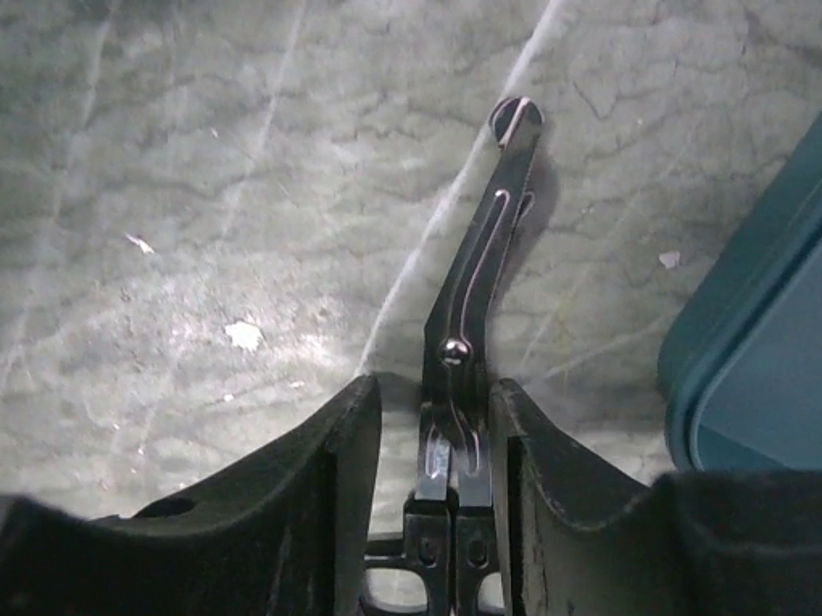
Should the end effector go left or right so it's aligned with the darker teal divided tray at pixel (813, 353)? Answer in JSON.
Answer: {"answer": "right"}
